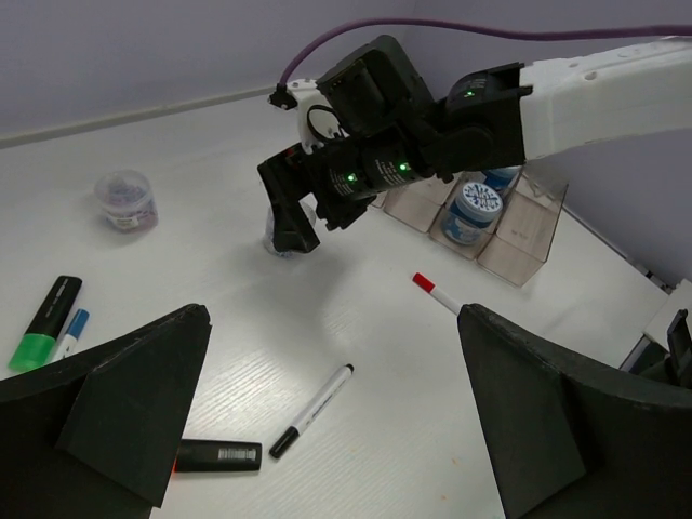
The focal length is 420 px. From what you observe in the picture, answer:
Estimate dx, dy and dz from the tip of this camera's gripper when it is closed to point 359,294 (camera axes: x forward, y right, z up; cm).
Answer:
(37.9, 1.9, -2.0)

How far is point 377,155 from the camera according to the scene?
36.1cm

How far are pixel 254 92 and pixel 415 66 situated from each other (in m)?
0.394

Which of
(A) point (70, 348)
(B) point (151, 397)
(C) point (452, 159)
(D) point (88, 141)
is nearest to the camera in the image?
(B) point (151, 397)

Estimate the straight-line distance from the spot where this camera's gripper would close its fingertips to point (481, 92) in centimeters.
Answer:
24.5

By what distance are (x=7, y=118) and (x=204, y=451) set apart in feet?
1.686

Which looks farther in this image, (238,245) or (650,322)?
(650,322)

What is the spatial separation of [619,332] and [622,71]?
443 mm

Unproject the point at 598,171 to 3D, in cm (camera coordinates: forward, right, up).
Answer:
(73.8, 43.9, 16.6)

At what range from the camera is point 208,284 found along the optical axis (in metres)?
0.483

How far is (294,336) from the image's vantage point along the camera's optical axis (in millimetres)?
470

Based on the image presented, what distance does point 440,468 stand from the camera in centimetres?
41.9

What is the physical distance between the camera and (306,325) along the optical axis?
482 millimetres

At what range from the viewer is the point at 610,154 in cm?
71.3

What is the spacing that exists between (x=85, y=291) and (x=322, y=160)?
285 millimetres

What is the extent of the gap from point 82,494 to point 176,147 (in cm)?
60.5

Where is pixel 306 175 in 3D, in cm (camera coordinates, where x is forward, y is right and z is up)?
(41.6, -4.2, 8.8)

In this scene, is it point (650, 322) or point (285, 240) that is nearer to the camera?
point (285, 240)

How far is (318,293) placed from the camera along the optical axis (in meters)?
0.513

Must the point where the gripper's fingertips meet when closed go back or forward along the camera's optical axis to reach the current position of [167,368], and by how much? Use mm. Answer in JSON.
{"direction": "back", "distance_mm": 33}

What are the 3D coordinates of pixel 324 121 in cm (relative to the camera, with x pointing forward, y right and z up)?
(40.8, -2.3, 13.9)

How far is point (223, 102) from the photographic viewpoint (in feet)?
2.355

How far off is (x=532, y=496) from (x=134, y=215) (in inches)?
19.51

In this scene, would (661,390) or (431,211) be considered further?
(431,211)

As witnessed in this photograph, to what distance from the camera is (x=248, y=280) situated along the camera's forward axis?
500 mm

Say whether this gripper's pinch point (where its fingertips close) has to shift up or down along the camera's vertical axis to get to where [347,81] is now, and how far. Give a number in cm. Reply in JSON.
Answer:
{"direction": "up", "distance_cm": 15.7}

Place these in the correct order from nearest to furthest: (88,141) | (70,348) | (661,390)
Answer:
1. (661,390)
2. (70,348)
3. (88,141)
